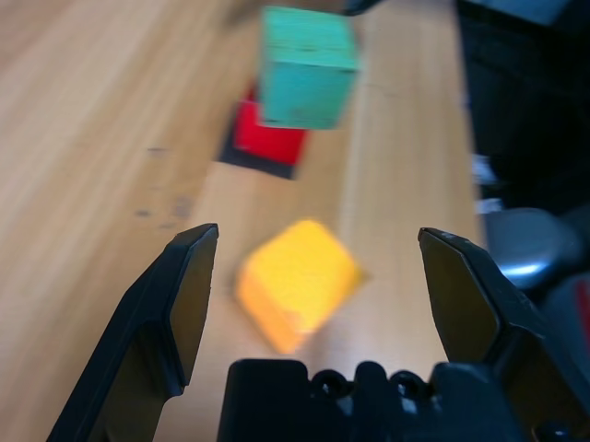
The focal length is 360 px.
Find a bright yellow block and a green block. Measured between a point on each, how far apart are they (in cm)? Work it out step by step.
Bright yellow block: at (293, 281), depth: about 14.1 cm
Green block: at (310, 59), depth: about 15.2 cm
Gap in the image plane: about 9.2 cm
Depth gap = 15.2 - 14.1 = 1.1 cm
Straight-line distance = sqrt(gap in the image plane^2 + depth gap^2) = sqrt(9.2^2 + 1.1^2) = 9.3 cm
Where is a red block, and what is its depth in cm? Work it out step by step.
Position in the image: (279, 145)
Edges: (237, 119), (303, 139)
Span in the image = sqrt((303 - 237)^2 + (139 - 119)^2) = 69 px
Actual span: about 3.9 cm
Depth = focal length * actual span / span in the image = 360 * 3.9 / 69 = 20.3 cm
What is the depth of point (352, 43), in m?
0.164
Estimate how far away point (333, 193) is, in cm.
21.9
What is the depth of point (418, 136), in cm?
26.4
